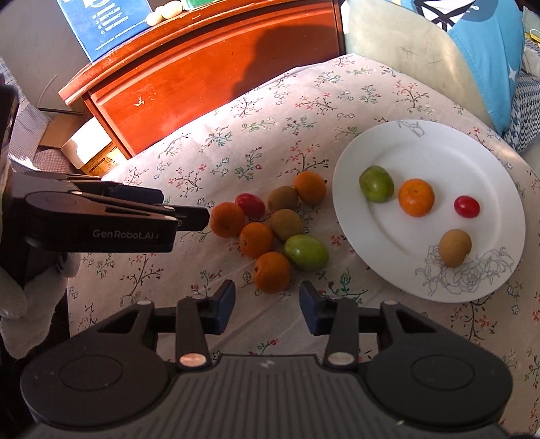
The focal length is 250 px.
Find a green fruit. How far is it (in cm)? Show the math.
Position in the image: (306, 252)
Opposite edges: (289, 238), (324, 267)
Span in the image = √((324 − 289)² + (267 − 238)²) = 45 px
Real span ≈ 3.4 cm
Depth = focal length × real span ÷ span in the image = 250 × 3.4 ÷ 45 = 18.9 cm
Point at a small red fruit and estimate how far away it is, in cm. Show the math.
Position in the image: (252, 205)
Opposite edges: (240, 194), (262, 216)
Span in the image = √((262 − 240)² + (216 − 194)²) = 31 px
Real span ≈ 2.9 cm
Depth = focal length × real span ÷ span in the image = 250 × 2.9 ÷ 31 = 23.4 cm
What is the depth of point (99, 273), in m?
0.24
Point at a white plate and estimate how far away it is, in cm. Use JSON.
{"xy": [398, 244], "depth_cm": 18.1}
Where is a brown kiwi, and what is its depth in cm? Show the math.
Position in the image: (286, 223)
Opposite edges: (272, 229), (300, 217)
Span in the image = √((300 − 272)² + (229 − 217)²) = 30 px
Real span ≈ 2.5 cm
Depth = focal length × real span ÷ span in the image = 250 × 2.5 ÷ 30 = 20.8 cm
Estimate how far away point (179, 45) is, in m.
0.27
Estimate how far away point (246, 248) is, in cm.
19.9
